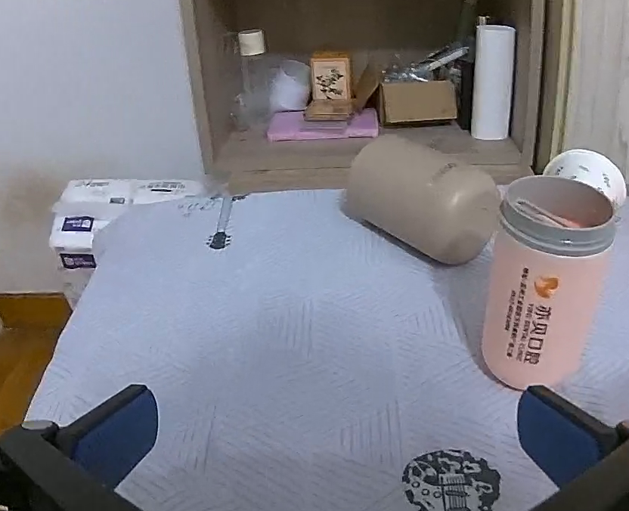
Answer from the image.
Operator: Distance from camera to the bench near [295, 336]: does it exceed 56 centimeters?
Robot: No
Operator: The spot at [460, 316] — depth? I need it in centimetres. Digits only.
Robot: 36.8
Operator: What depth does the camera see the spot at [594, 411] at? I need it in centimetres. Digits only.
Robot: 28.7
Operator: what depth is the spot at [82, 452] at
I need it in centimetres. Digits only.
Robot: 10.3
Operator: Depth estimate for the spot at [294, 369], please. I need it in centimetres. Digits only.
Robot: 33.6
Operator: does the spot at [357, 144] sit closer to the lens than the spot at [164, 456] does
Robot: No
